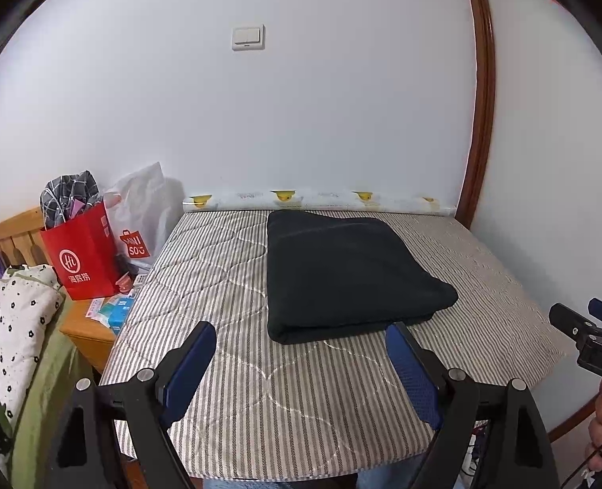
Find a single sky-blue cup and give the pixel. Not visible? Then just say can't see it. can't see it
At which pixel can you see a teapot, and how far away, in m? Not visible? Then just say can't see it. can't see it
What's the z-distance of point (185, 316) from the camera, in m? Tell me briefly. Close to 0.343 m.
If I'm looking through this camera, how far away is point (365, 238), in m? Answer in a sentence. That's 0.449 m.
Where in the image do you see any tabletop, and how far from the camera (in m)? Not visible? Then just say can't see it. (234, 411), 0.219 m
